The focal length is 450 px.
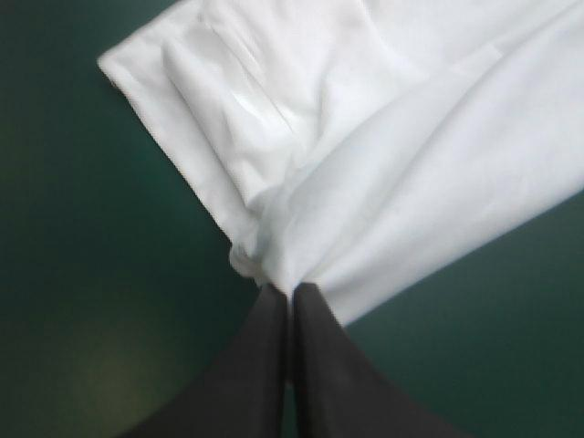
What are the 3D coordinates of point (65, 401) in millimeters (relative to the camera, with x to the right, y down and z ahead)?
(-131, 121, 268)

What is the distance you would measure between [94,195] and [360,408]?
0.826 ft

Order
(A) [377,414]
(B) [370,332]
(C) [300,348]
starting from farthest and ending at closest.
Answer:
(B) [370,332] → (C) [300,348] → (A) [377,414]

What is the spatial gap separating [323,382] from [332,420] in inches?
0.45

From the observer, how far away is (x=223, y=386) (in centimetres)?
7.1

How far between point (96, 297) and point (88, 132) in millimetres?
102

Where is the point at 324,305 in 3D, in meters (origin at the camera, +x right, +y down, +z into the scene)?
(0.008, 0.025, 0.102)

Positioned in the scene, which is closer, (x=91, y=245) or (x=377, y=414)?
(x=377, y=414)

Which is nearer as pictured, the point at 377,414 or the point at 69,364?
the point at 377,414

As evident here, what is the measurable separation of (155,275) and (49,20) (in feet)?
0.580

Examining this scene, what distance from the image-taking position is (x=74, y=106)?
0.935ft

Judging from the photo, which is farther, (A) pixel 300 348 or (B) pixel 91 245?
(B) pixel 91 245

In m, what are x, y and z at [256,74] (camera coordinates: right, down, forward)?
(-0.018, -0.070, 0.257)

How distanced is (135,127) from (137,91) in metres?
0.023

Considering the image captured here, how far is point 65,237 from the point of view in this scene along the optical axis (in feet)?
0.908

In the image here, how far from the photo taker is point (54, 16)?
292 millimetres

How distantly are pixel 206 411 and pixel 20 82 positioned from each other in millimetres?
292

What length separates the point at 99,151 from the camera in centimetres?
28.2

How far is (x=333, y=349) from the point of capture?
8.4cm

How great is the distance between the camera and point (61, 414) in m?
0.267

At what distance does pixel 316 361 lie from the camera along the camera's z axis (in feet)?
0.261

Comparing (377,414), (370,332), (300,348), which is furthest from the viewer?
(370,332)

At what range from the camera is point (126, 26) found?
0.947 feet
